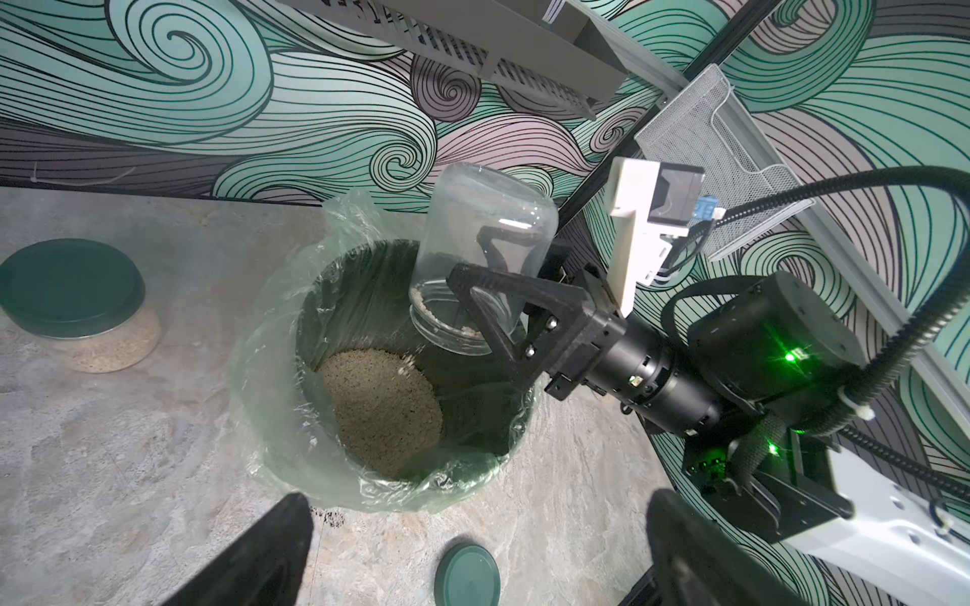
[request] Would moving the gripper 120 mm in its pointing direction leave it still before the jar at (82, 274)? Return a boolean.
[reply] true
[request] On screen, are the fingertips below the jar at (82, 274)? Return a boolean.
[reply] true
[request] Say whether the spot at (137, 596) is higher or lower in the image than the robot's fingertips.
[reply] lower
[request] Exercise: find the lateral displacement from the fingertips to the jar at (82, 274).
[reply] left: 340 mm
